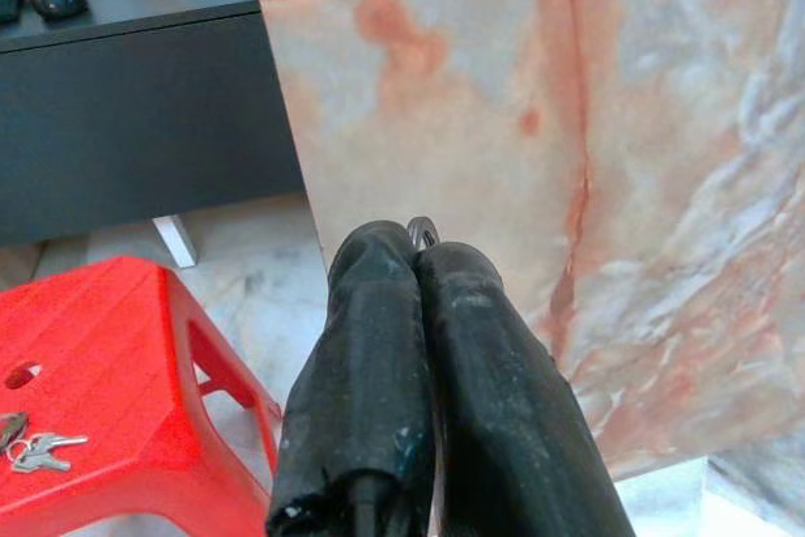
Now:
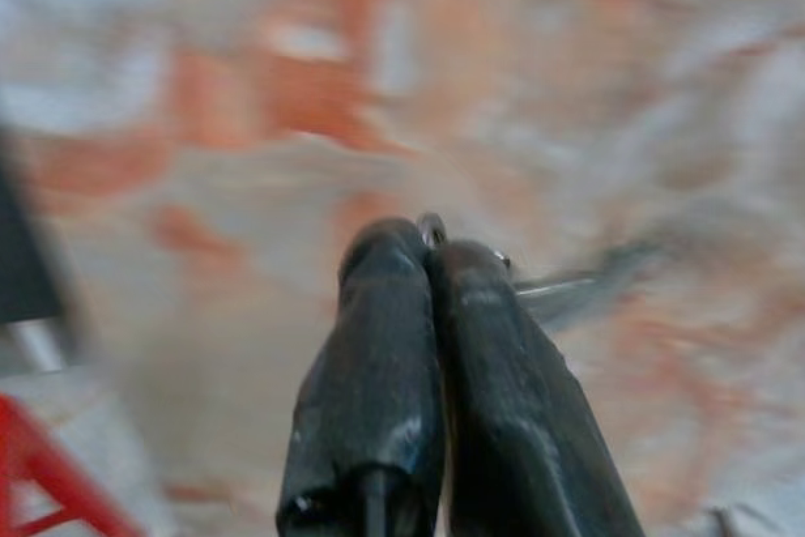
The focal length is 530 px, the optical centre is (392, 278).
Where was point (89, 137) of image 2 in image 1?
out of view
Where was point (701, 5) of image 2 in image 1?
out of view
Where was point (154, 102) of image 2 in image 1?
out of view
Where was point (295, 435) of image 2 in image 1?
on the gripper
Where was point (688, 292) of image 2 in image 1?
out of view
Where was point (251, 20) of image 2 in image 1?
out of view
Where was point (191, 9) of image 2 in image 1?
out of view
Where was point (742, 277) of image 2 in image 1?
out of view
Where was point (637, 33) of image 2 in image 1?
out of view
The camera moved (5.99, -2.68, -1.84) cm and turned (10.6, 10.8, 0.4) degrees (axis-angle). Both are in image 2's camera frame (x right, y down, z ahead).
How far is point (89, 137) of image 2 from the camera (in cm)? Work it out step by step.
Match in image 1: out of view, so can't triangulate
Depth by eye: about 19.6 cm
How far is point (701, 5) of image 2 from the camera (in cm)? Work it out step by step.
Match in image 1: out of view, so can't triangulate
Depth by eye: about 26.3 cm
